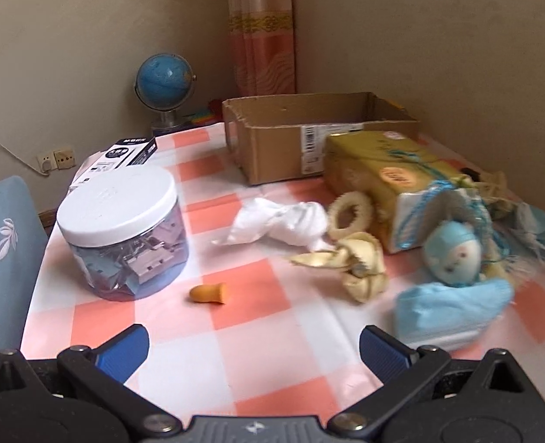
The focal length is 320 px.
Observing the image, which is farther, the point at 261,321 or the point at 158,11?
the point at 158,11

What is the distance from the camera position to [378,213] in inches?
10.39

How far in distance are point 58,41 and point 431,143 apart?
128.9 cm

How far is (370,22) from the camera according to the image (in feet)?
1.850

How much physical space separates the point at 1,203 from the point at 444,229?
0.866 m

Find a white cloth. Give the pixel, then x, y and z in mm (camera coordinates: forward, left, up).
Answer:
(280, 224), at (263, -6, -3)

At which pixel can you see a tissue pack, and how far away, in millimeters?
(396, 176), 252 millimeters

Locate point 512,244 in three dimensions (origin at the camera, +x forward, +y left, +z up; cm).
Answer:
(26.8, -24.9, -1.7)

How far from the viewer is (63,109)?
105.9cm

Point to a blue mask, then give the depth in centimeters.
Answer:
[449,310], 17.5 centimeters

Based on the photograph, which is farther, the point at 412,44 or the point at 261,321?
the point at 412,44

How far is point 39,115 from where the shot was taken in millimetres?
1019

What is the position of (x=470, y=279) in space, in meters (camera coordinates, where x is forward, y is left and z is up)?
(0.208, -0.149, -0.039)

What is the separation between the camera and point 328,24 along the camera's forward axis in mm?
705

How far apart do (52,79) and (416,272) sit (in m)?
1.364

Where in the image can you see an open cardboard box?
(302, 133)

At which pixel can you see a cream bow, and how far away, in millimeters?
[359, 268], 210 millimeters

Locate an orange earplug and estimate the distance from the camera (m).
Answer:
(207, 295), 0.224 m

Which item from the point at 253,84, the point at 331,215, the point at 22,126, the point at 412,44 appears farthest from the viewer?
the point at 22,126

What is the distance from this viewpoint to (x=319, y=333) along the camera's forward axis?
0.202 metres

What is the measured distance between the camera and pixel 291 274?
0.817 ft

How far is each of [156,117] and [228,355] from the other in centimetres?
124.8

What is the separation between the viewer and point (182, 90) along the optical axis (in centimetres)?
105.5
